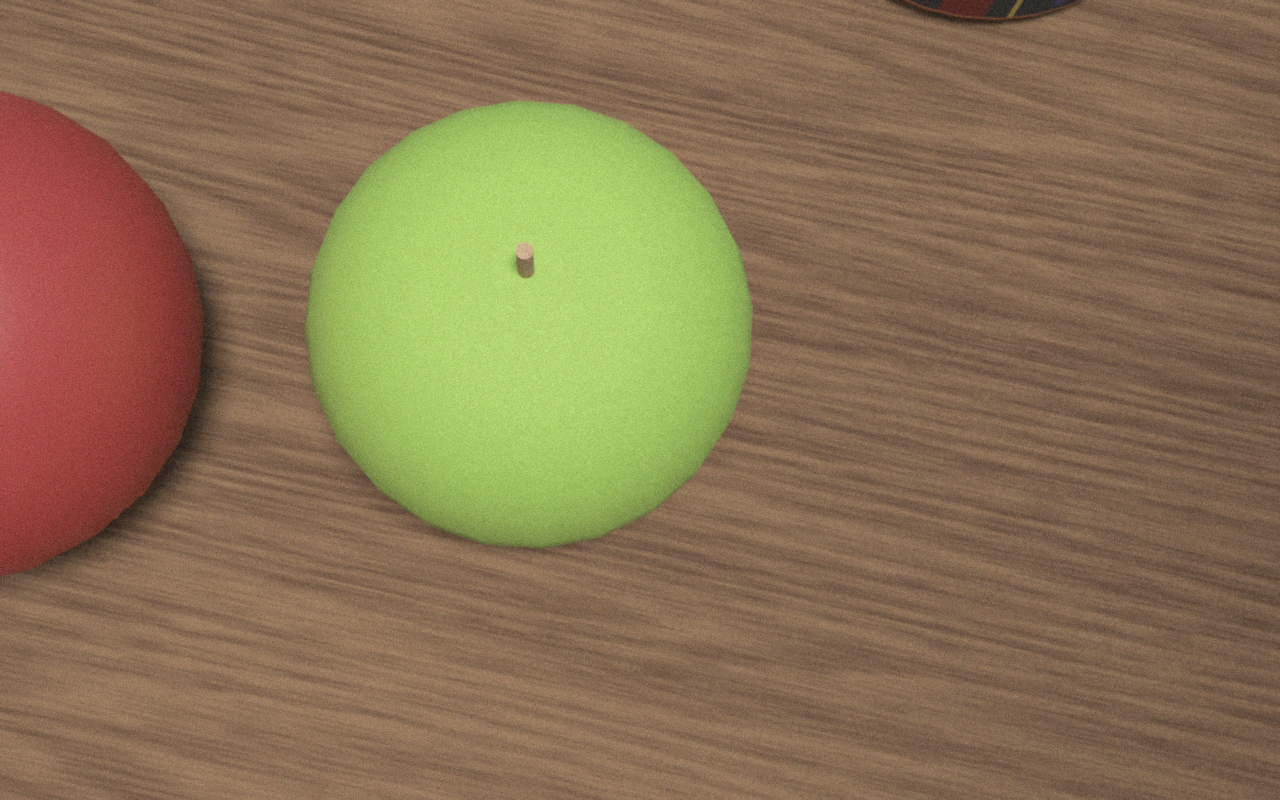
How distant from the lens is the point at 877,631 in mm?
285

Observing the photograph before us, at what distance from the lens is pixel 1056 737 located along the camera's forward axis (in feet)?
0.929

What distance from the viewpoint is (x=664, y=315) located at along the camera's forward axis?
9.01 inches

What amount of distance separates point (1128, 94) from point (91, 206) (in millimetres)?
201

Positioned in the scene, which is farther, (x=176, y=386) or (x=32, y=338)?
(x=176, y=386)

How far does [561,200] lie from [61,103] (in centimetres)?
12.6

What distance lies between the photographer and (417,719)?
278 mm

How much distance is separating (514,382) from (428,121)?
0.314ft

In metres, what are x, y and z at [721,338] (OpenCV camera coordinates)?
(0.013, -0.010, 0.238)

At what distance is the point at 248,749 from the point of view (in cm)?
27.5

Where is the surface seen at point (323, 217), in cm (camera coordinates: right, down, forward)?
(-6.1, -3.5, 29.5)

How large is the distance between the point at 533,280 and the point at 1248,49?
0.174 meters

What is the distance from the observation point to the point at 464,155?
9.16 inches

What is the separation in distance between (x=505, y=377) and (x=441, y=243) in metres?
0.022

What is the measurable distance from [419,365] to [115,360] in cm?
4.7

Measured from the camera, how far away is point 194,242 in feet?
0.961

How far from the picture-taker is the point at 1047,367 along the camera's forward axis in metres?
0.297

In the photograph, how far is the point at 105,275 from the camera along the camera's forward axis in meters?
0.228

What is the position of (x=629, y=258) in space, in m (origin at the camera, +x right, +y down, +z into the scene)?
(-0.002, -0.021, 0.227)
